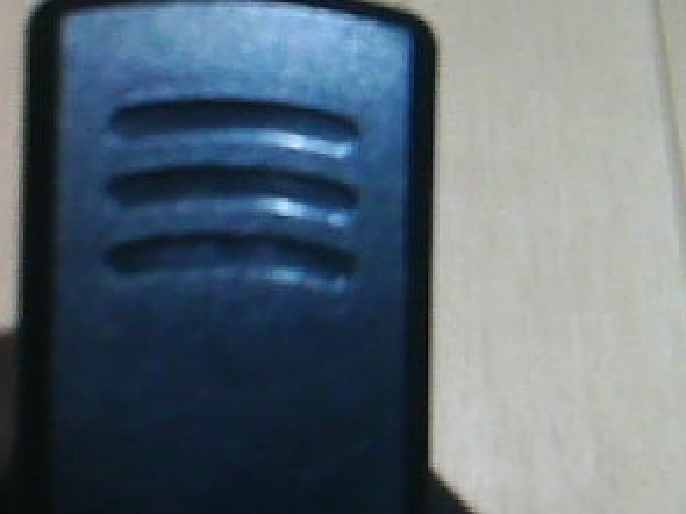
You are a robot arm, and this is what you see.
Measured from the camera, the surface at (82, 280) is 76 mm away.
Between the surface at (480, 70) and the stapler located at (226, 324), the one lying at greater depth is the surface at (480, 70).
distance from the stapler located at (226, 324) to the surface at (277, 350) is roughly 4 mm
The camera depth at the surface at (80, 261) is 76 mm.
Of the surface at (196, 215) and the surface at (649, 112), the one sitting further away is the surface at (649, 112).
The surface at (336, 468) sits 79 mm from the camera.
The Euclidean distance from the surface at (649, 112) to the surface at (82, 280) measures 147 mm.
The vector from the surface at (336, 468) to the surface at (480, 70) has a length of 127 mm.
